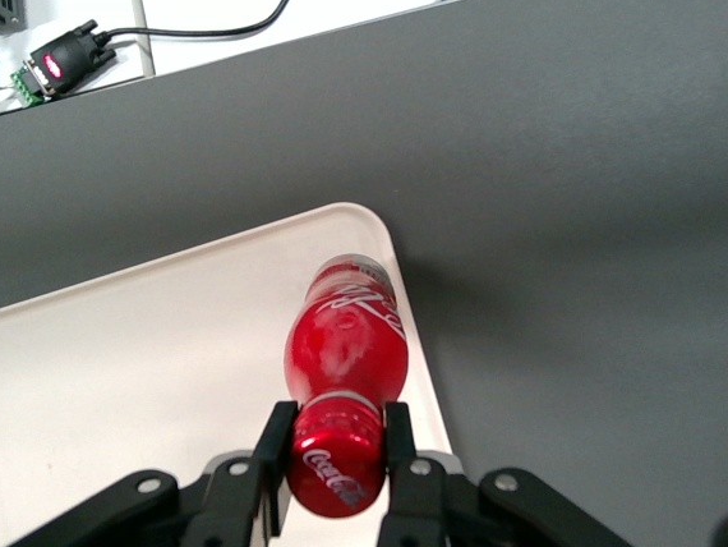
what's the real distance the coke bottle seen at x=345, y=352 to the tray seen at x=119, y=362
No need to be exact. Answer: Approximately 28 centimetres
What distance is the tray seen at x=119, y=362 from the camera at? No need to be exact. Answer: Approximately 37 centimetres
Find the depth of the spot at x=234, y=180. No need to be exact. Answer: Approximately 36 centimetres
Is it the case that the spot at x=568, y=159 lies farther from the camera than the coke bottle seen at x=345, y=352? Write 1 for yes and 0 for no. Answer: 1
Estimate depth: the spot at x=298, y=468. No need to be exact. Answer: Approximately 12 centimetres
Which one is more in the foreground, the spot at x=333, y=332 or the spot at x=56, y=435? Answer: The spot at x=333, y=332
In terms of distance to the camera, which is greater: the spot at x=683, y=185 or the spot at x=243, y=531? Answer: The spot at x=683, y=185
